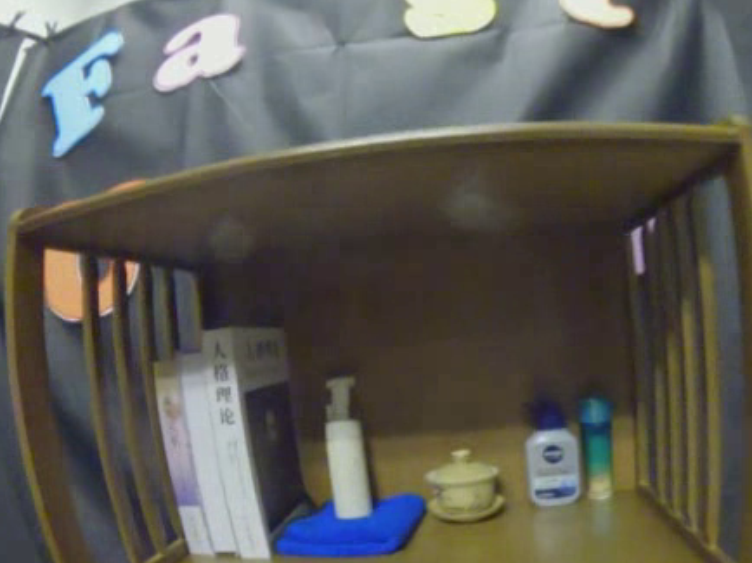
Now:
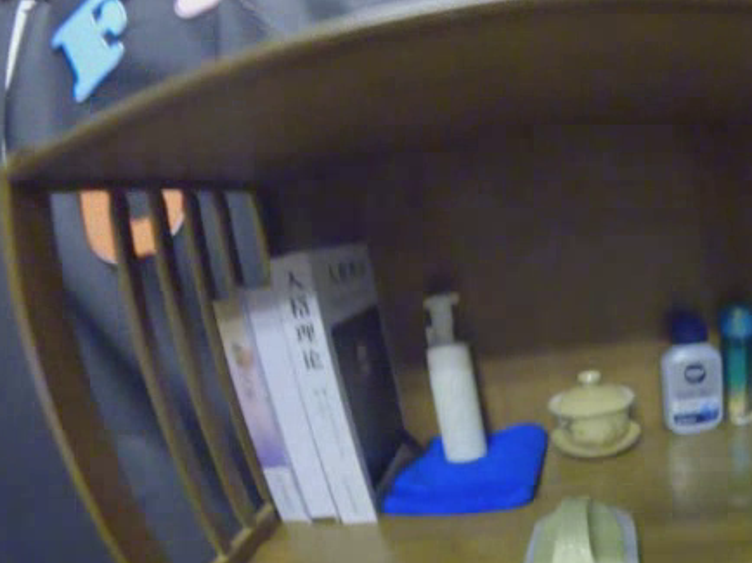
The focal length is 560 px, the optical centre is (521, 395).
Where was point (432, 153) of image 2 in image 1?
[345, 254]
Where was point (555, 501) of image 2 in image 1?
[425, 552]
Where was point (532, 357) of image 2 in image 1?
[416, 436]
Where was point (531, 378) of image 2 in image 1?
[414, 455]
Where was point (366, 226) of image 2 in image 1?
[286, 312]
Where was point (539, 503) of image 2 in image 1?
[411, 551]
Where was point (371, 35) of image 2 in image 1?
[281, 170]
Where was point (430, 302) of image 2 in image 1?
[332, 383]
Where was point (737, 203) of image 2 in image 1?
[601, 305]
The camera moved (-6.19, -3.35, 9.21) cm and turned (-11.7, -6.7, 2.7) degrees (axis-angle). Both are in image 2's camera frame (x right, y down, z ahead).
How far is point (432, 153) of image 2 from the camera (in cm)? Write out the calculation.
In image 1: (345, 254)
Lens distortion: too large to triangulate
Depth by eye ≈ 50.9 cm
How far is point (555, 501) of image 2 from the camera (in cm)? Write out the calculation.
In image 1: (425, 552)
Lens distortion: too large to triangulate
Depth by eye ≈ 47.9 cm
